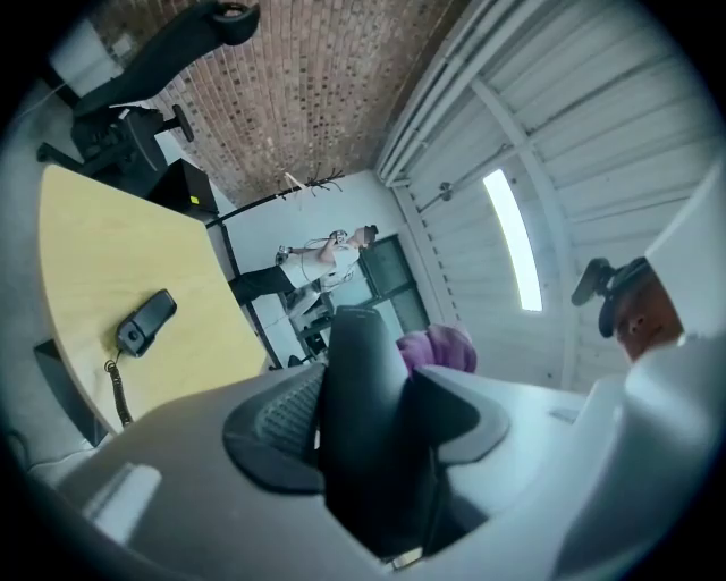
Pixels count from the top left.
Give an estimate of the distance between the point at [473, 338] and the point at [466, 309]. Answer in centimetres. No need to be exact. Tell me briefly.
Close to 54 centimeters.

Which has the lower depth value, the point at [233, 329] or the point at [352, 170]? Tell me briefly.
Going with the point at [233, 329].

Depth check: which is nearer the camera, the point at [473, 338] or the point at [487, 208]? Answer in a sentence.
It's the point at [487, 208].

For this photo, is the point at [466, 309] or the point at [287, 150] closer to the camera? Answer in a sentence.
The point at [287, 150] is nearer the lens.

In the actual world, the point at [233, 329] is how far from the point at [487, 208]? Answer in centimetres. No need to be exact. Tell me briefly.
Around 225 centimeters, point to point.

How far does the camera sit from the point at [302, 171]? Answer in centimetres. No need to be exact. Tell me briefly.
193 centimeters from the camera.

